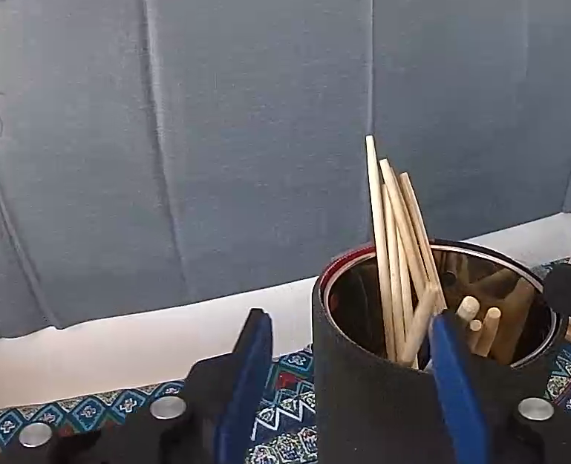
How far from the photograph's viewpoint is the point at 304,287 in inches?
19.03

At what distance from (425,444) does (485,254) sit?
0.10 meters

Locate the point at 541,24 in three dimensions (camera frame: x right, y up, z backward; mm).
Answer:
(302, 251, -447)

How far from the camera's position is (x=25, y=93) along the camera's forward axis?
322 mm

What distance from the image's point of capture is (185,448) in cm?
7.6

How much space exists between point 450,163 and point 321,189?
0.16 m

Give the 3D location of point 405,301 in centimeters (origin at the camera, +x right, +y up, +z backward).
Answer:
(5.6, -3.3, -21.1)

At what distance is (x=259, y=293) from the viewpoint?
0.47m

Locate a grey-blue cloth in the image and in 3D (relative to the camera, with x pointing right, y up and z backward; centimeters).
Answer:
[232,21], at (-4.8, 17.3, -35.3)

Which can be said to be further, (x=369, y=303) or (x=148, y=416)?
(x=369, y=303)

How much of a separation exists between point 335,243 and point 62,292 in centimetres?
28.0

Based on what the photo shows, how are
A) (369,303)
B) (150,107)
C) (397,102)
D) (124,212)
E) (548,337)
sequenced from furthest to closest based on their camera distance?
(397,102) → (124,212) → (150,107) → (369,303) → (548,337)

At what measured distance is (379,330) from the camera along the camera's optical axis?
225 mm

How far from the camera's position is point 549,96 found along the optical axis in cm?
49.4

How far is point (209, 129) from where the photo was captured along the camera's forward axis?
0.39 meters

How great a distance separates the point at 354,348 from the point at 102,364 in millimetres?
367

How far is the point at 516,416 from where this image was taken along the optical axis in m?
0.07

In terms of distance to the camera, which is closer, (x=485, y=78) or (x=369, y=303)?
(x=369, y=303)
